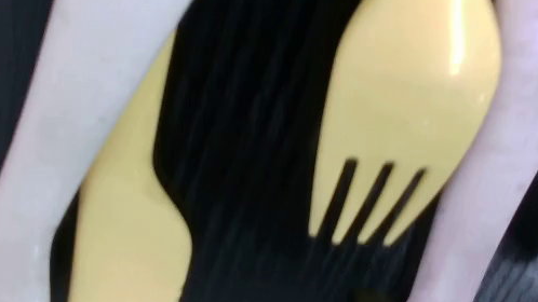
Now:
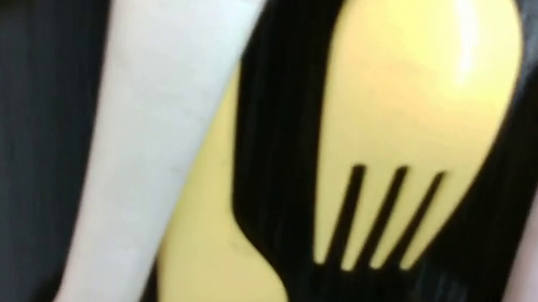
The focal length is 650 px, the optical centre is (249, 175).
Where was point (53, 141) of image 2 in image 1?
[0, 71]
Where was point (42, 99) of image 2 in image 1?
out of view
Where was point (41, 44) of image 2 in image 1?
out of view
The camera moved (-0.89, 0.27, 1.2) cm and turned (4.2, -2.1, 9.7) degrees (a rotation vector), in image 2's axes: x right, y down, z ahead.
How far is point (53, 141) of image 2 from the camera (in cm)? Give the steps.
Same point in image 1: (0, 71)
Lens distortion: small
With the camera's turn undone = (0, 71) rotated by (-4.2, 2.1, -9.7) degrees = (19, 161)
Disparity in x = 19 - 53 = -34 px
Pixels from centre = 19 - 249 = -230 px
Depth = (focal length * move right - pixels from centre * move ahead) / disparity = (650 * (-0.89) - (-230) * 1.2) / (-34) = (-578.5 - (-276)) / (-34) = -302.5 / (-34) = 8.9 cm
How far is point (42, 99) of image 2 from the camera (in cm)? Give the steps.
Same point in image 1: out of view, so can't triangulate
Depth by eye: about 9.1 cm
